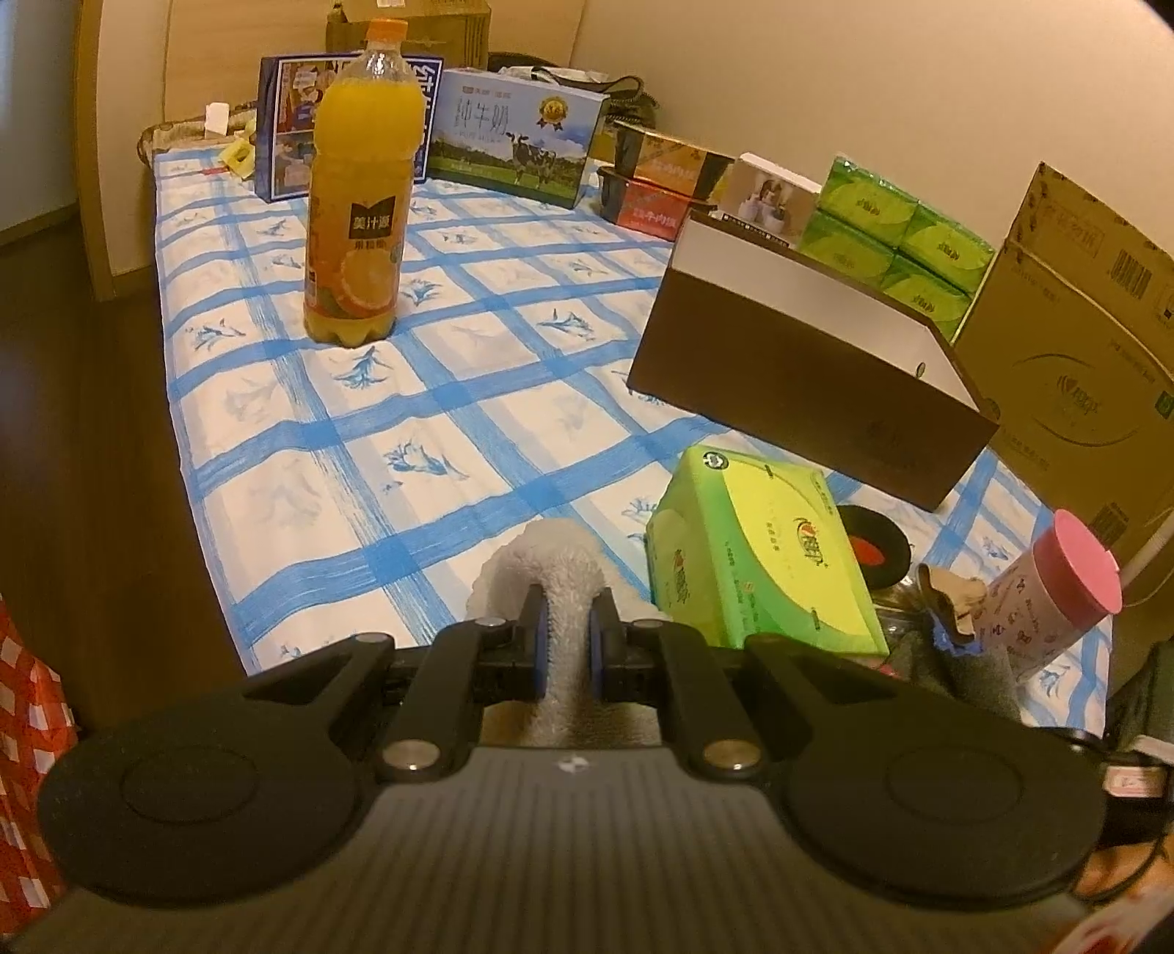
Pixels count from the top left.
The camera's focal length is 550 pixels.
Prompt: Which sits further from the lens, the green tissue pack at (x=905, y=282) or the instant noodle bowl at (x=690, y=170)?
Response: the instant noodle bowl

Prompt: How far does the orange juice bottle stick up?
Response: 247 mm

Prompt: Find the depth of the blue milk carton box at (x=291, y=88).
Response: 546 mm

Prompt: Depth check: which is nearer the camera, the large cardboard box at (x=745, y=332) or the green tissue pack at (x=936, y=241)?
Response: the large cardboard box

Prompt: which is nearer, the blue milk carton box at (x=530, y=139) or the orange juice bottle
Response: the orange juice bottle

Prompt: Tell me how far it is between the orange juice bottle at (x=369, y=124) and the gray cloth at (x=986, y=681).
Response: 546 mm

